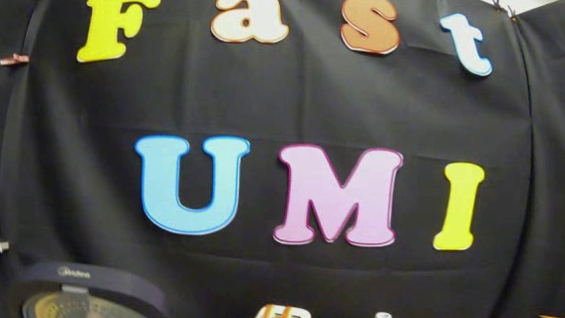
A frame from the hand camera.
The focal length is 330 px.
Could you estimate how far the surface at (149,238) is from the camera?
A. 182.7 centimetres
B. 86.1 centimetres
B
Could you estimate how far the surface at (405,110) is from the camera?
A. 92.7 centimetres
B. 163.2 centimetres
A
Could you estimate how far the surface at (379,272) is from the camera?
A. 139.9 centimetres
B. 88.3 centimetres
B
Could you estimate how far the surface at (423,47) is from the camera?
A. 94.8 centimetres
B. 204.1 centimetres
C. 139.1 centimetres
A
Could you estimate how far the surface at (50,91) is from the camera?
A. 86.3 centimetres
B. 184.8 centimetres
A
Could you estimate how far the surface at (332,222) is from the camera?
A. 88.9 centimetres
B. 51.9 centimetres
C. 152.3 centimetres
A
